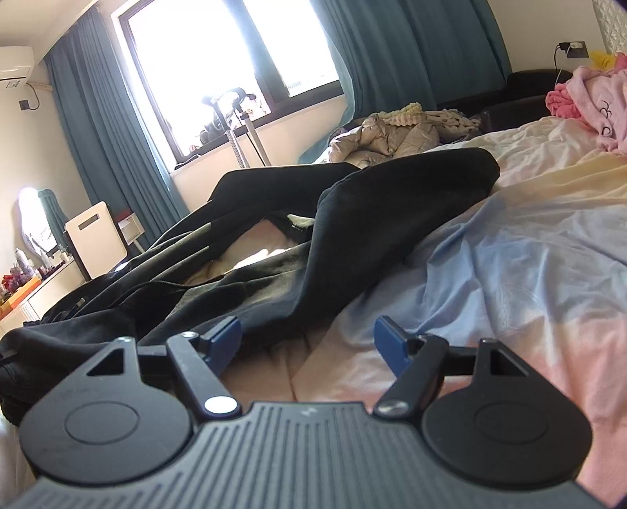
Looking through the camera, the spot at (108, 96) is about 1.42 m away.
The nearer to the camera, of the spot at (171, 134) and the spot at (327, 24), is the spot at (327, 24).
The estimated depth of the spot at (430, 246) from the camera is 0.32 m.
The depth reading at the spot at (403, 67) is 1.37 m.
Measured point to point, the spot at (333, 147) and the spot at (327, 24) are 0.82 m apart.
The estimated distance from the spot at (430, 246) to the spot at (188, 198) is 1.82 m.
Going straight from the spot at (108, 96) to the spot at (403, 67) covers 1.89 m.
